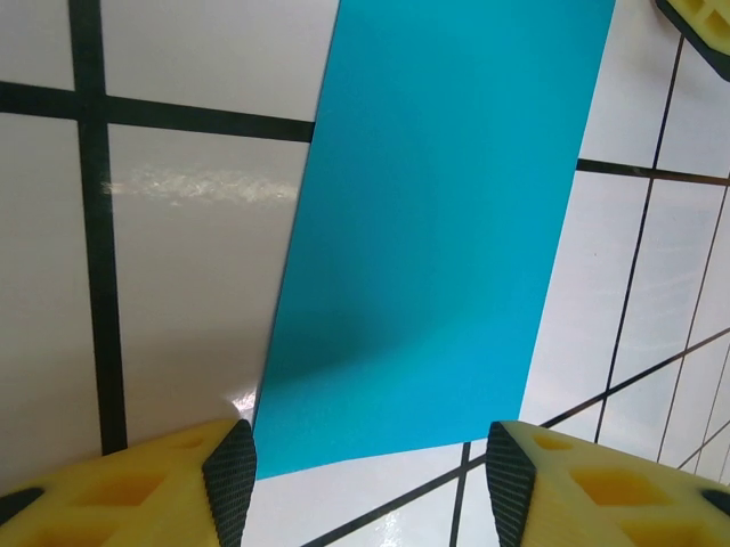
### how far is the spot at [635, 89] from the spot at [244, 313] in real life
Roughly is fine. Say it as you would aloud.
sixteen centimetres

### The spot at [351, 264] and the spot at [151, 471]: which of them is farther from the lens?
the spot at [351, 264]

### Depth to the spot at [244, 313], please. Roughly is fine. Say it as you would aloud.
nine centimetres

